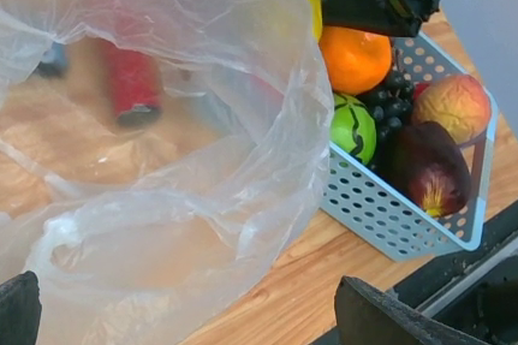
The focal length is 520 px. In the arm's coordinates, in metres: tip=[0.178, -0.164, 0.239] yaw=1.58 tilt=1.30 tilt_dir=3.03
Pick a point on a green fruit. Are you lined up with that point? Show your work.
Green fruit: pixel (353, 130)
Going straight down, the gripper lands at: (93, 340)
Gap right in the image ≈ 0.219 m
Gap up in the image ≈ 0.199 m
Image right, in the arm's axes = (cos(yaw), sin(yaw)) = (cos(1.58), sin(1.58)) = (-0.009, 1.000)
Image up, in the arm's axes = (-sin(yaw), cos(yaw)) = (-1.000, -0.009)
Move = gap right × image right + gap up × image up = 0.219 × (-0.009, 1.000) + 0.199 × (-1.000, -0.009) = (-0.201, 0.217) m
Goal = tip + move = (0.178, -0.164) + (-0.201, 0.217) = (-0.023, 0.053) m
Distance to move = √((-0.201)² + 0.217²) = 0.296 m
Lined up (within 0.02 m)? 0.296 ≥ 0.02, so no
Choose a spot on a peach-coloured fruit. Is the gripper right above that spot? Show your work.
Peach-coloured fruit: pixel (453, 102)
Going straight down, the gripper lands at: (93, 340)
Gap right in the image ≈ 0.311 m
Gap up in the image ≈ 0.237 m
Image right, in the arm's axes = (cos(yaw), sin(yaw)) = (cos(1.58), sin(1.58)) = (-0.009, 1.000)
Image up, in the arm's axes = (-sin(yaw), cos(yaw)) = (-1.000, -0.009)
Move = gap right × image right + gap up × image up = 0.311 × (-0.009, 1.000) + 0.237 × (-1.000, -0.009) = (-0.240, 0.309) m
Goal = tip + move = (0.178, -0.164) + (-0.240, 0.309) = (-0.062, 0.145) m
Distance to move = √((-0.240)² + 0.309²) = 0.391 m
Lined up (within 0.02 m)? 0.391 ≥ 0.02, so no
